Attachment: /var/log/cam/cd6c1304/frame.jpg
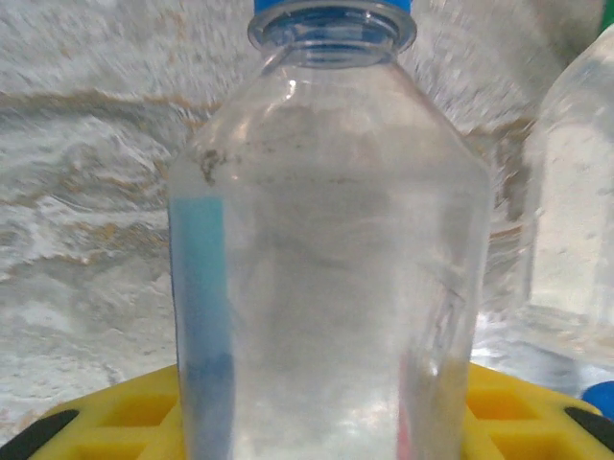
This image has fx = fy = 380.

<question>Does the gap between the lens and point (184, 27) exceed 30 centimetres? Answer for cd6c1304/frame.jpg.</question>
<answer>no</answer>
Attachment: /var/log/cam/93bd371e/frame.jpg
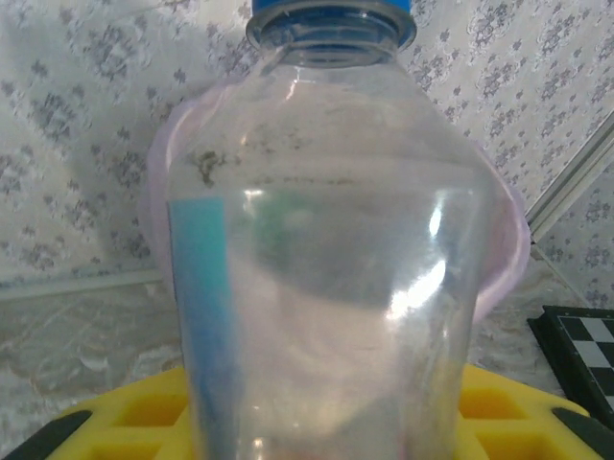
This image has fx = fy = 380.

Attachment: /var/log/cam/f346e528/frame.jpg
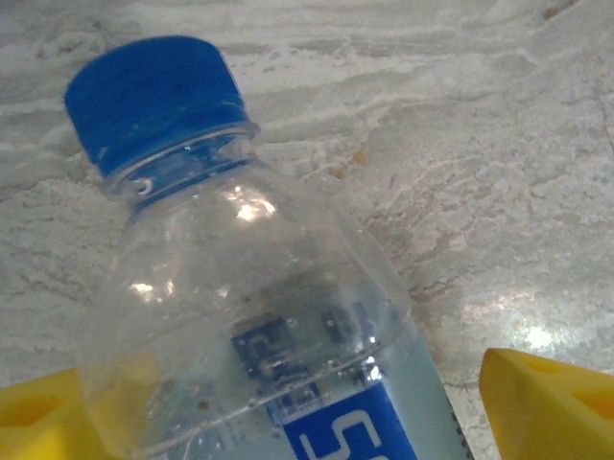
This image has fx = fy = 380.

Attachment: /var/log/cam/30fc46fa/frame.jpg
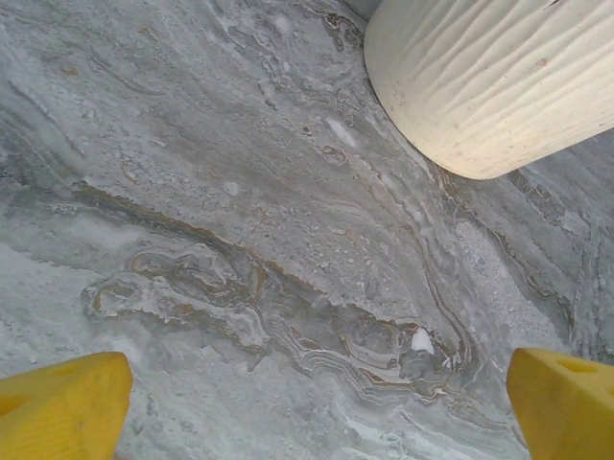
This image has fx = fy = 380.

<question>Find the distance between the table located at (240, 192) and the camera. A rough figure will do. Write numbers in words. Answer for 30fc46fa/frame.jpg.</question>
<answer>twenty-five centimetres</answer>
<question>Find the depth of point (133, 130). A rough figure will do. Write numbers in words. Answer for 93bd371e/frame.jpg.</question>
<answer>thirty-nine centimetres</answer>
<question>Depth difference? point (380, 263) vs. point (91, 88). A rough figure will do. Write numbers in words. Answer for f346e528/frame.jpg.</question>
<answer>four centimetres</answer>
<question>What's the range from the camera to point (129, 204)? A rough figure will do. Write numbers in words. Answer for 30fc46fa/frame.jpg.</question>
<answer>twenty-two centimetres</answer>
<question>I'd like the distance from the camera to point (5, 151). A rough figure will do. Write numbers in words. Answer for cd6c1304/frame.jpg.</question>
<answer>thirteen centimetres</answer>
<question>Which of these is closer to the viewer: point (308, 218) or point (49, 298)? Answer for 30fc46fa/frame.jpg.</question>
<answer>point (49, 298)</answer>
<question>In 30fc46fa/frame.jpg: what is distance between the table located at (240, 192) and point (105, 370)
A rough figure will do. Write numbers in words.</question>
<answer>eighteen centimetres</answer>
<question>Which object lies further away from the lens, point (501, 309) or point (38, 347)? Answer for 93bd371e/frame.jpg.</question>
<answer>point (501, 309)</answer>
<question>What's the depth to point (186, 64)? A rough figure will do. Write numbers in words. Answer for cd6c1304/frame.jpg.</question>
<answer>fourteen centimetres</answer>
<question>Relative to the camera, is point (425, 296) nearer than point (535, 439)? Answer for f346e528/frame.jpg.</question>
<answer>no</answer>
